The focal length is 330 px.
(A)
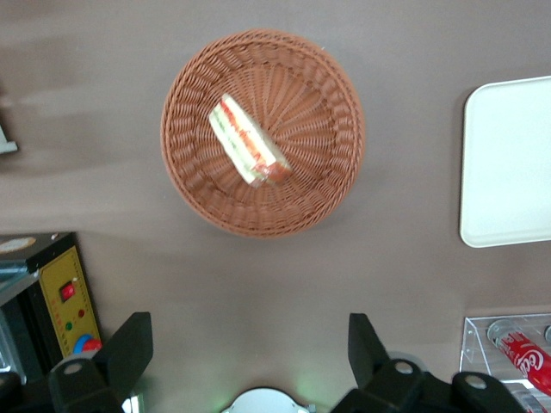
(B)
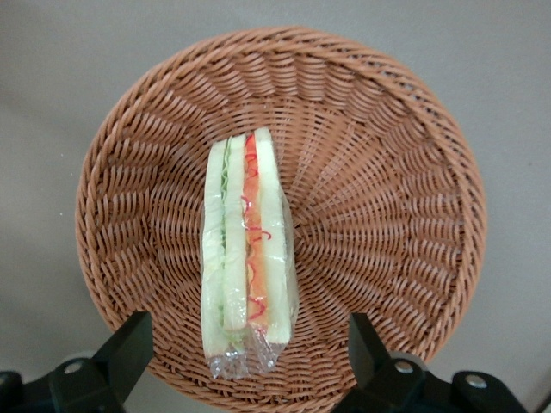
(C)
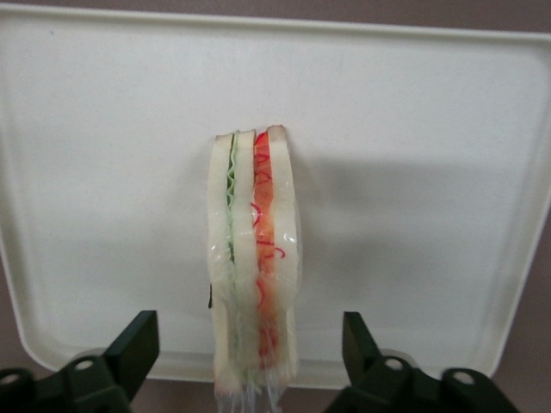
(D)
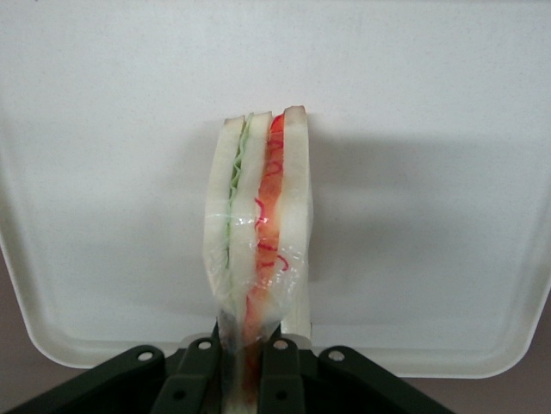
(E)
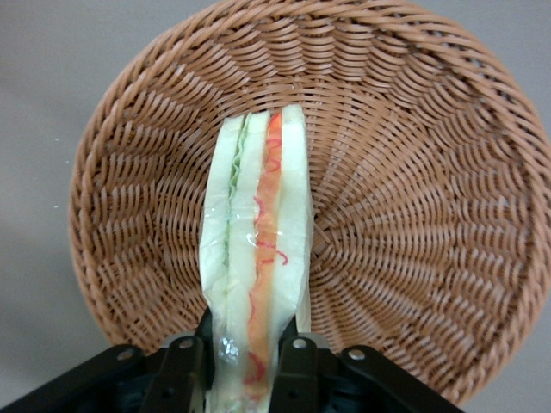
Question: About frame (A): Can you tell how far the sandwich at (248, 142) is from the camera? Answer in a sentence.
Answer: Relative to the camera, the sandwich at (248, 142) sits at a depth of 43cm.

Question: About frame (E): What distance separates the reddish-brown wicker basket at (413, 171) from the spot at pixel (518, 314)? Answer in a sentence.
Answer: As the crow flies, the reddish-brown wicker basket at (413, 171) to the spot at pixel (518, 314) is 11cm.

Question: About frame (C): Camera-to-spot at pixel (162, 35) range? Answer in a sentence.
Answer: The spot at pixel (162, 35) lies at roughly 20cm from the camera.

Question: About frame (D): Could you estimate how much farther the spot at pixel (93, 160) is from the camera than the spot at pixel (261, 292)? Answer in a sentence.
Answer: From the camera, the spot at pixel (93, 160) is more distant than the spot at pixel (261, 292) by 8cm.

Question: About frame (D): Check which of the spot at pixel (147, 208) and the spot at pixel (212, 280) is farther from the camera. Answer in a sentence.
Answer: Seen from the camera, of the spot at pixel (147, 208) and the spot at pixel (212, 280) the further one is the spot at pixel (147, 208).

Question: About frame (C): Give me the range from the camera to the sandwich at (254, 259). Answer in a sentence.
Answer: The z-distance from the camera to the sandwich at (254, 259) is 16cm.

